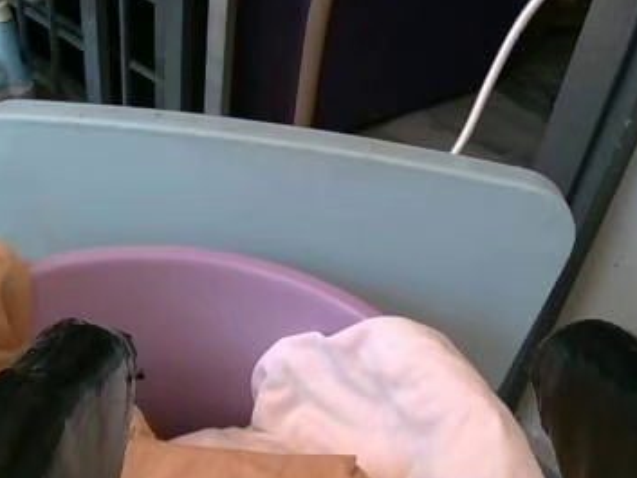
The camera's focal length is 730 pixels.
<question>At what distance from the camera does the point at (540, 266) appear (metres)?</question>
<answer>About 0.452 m.</answer>
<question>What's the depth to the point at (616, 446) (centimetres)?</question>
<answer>About 8.2 cm.</answer>
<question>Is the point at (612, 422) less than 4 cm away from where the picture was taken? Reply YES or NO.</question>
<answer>NO.</answer>
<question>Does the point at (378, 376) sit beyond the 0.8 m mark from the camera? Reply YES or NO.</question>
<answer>NO.</answer>
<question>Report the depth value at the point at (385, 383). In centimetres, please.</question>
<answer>About 37.1 cm.</answer>
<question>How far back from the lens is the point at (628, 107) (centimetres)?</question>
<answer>About 75.8 cm.</answer>
